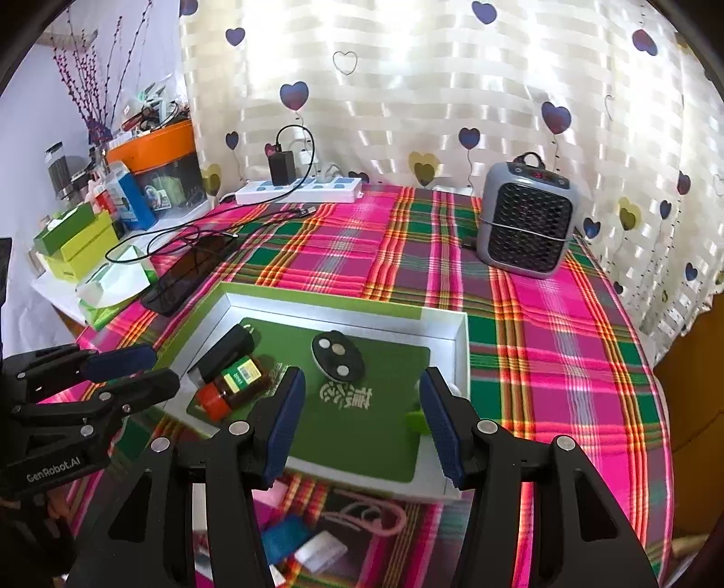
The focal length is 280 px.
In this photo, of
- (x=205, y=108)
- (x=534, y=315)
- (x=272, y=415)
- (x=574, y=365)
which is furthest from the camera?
(x=205, y=108)

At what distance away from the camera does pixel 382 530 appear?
0.12 meters

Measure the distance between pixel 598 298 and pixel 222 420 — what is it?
444mm

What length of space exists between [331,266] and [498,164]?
0.748 ft

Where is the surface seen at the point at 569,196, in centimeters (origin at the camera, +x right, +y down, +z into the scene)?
(22.3, -11.4, 21.9)

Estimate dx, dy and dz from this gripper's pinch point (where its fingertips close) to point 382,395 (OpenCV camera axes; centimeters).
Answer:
(1.6, 3.3, 7.3)

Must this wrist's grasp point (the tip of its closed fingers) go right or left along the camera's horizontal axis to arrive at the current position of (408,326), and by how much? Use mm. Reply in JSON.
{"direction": "right", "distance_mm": 41}

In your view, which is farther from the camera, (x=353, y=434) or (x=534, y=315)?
(x=534, y=315)

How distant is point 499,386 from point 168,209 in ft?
2.25

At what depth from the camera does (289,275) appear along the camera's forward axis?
31.6cm

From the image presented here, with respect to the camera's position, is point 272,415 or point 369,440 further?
point 369,440

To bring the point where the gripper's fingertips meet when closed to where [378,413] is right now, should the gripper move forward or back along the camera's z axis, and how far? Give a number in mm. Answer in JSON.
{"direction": "forward", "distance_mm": 62}

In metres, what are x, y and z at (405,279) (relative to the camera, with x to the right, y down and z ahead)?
(0.050, -0.026, 0.304)

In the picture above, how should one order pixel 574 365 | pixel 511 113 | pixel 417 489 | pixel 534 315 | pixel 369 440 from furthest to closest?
pixel 511 113
pixel 534 315
pixel 574 365
pixel 369 440
pixel 417 489

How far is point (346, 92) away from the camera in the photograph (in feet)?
1.33

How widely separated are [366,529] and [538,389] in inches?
6.88

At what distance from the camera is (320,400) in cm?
20.1

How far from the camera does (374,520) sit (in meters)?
0.12

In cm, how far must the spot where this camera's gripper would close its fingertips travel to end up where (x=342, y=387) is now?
8.5

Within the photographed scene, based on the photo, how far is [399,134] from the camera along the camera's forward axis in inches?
17.90

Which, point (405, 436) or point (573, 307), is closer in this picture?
point (405, 436)

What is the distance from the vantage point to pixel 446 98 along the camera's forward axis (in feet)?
1.24

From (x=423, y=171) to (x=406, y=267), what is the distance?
28.9cm

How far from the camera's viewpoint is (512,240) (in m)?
0.28

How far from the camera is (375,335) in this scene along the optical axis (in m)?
0.24

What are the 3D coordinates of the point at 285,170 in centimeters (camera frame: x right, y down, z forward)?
(-14.2, -25.2, 47.3)

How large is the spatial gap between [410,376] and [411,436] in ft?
0.17
